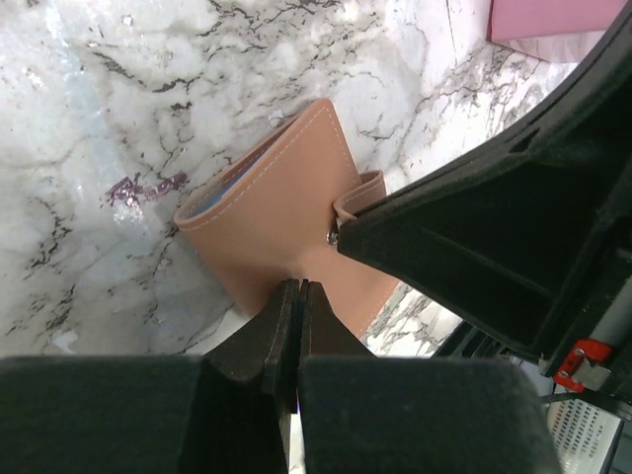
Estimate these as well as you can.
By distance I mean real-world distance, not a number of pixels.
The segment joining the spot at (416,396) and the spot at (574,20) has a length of 11.0 in.
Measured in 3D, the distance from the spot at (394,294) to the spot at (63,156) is 7.5 in.
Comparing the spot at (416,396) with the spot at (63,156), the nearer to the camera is the spot at (416,396).
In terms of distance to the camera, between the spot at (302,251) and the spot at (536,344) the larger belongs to the spot at (302,251).
